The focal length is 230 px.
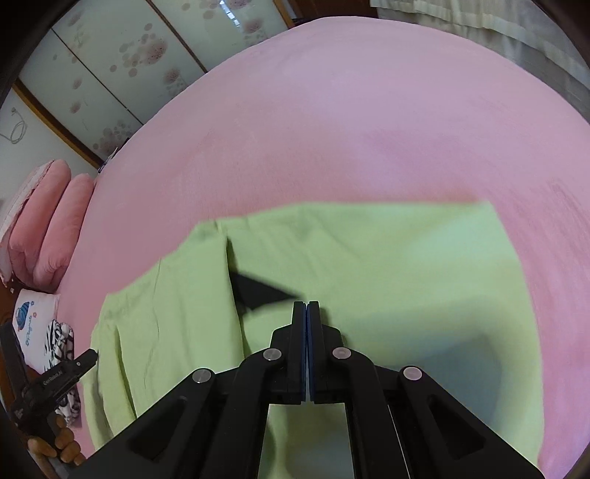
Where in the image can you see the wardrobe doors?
(122, 55)

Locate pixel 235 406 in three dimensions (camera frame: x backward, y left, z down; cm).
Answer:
(-5.2, 1.9, 4.6)

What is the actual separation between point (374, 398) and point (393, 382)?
1.6cm

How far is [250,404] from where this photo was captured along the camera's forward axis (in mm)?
54

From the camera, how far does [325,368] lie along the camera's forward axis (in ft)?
0.25

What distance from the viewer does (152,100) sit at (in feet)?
4.27

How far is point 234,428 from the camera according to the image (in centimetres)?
4.4

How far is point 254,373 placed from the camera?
6.8 cm

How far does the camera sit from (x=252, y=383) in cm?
6.3

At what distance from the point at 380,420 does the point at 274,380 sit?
0.04 m

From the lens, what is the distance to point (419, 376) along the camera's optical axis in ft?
0.20

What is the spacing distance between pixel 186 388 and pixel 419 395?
0.08 metres

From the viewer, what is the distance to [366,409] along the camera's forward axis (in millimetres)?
51

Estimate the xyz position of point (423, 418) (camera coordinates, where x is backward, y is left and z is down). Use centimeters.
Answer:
(-4.5, -3.5, 4.9)

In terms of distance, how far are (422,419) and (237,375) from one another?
61mm
